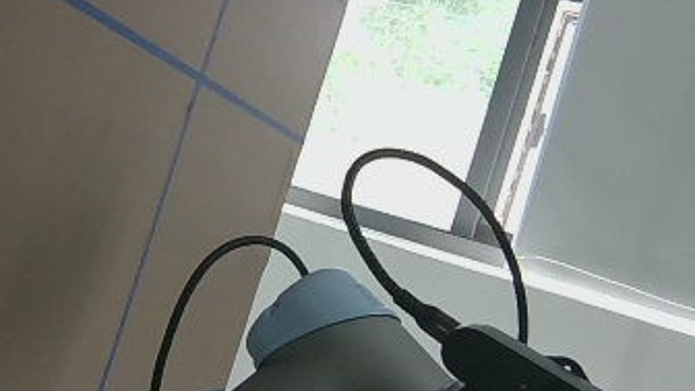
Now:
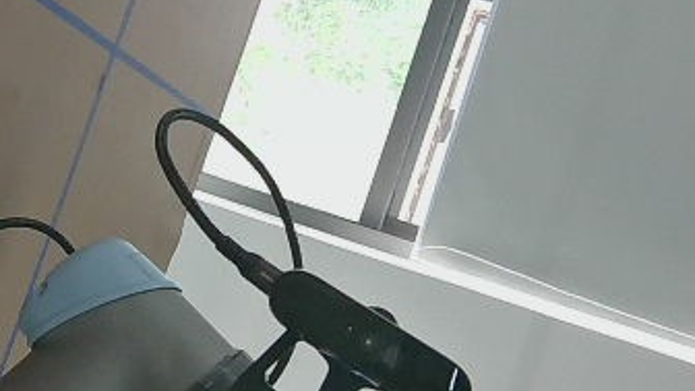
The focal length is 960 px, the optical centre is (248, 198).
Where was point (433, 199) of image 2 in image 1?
[526, 206]
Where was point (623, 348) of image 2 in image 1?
out of view
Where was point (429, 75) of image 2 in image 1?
[519, 76]
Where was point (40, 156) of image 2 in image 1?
[132, 184]
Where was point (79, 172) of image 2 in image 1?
[170, 197]
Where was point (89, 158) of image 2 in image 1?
[179, 183]
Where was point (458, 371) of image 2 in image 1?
moved
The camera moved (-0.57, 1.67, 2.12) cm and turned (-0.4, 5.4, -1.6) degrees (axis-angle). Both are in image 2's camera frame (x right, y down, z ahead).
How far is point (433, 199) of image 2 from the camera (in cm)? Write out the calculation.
In image 1: (526, 206)
Lens distortion: small
With the camera's turn undone = (526, 206) rotated by (0.4, -5.4, 1.6) degrees = (430, 206)
Parallax in y = 206 - 199 = 7 px, too small to triangulate
Depth by eye: about 250.3 cm
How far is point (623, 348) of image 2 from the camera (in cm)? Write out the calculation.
In image 1: out of view, so can't triangulate
Depth by eye: about 230.3 cm
